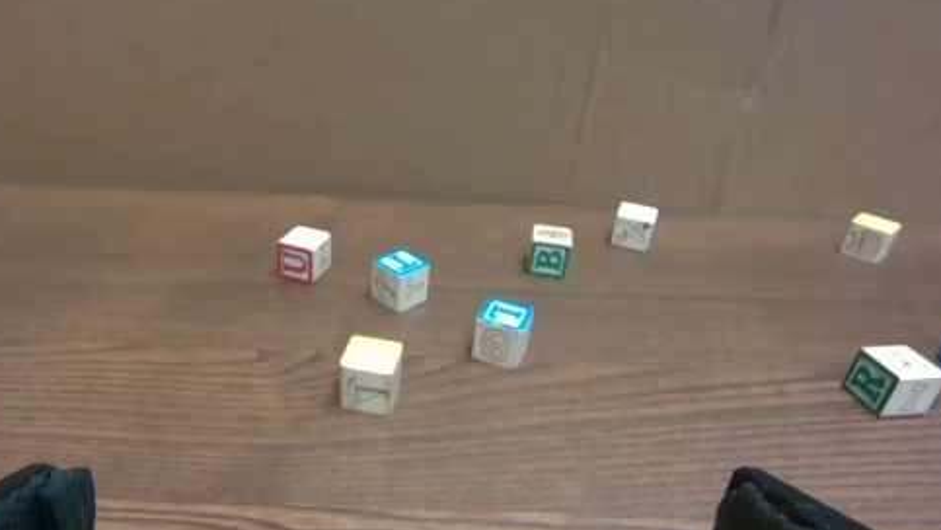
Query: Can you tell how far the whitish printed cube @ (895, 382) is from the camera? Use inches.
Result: 14.1
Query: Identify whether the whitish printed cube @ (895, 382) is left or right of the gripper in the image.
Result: right
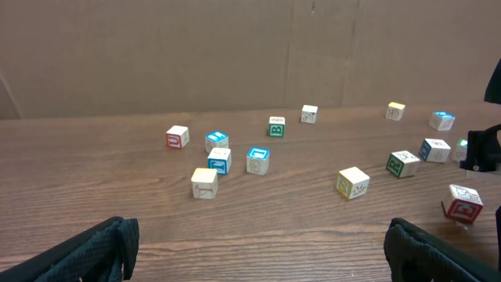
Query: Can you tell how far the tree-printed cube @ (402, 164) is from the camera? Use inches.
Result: 15.2
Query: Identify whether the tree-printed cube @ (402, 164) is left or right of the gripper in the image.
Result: right
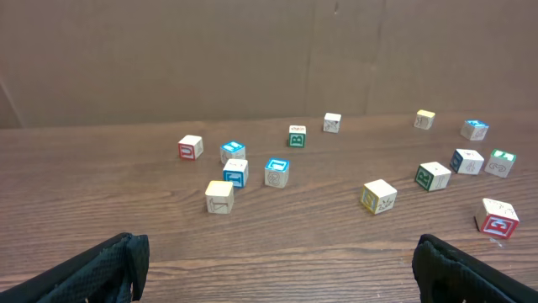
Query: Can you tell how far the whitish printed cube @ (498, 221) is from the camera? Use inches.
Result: 12.4
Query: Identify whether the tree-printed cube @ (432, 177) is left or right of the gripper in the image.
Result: right
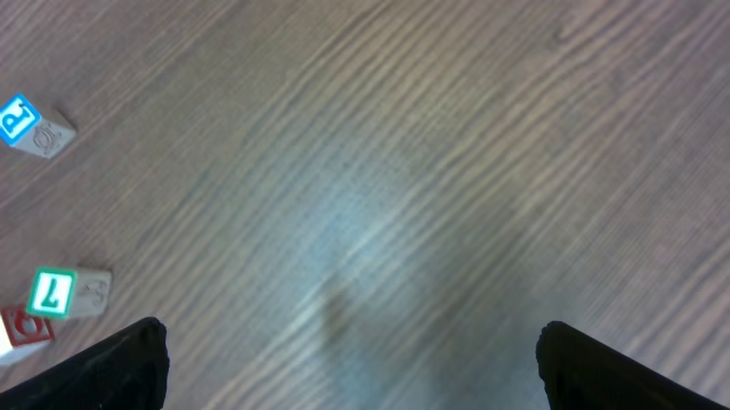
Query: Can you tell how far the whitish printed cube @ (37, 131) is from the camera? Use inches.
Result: 10.4
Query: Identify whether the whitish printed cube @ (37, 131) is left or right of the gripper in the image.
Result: left
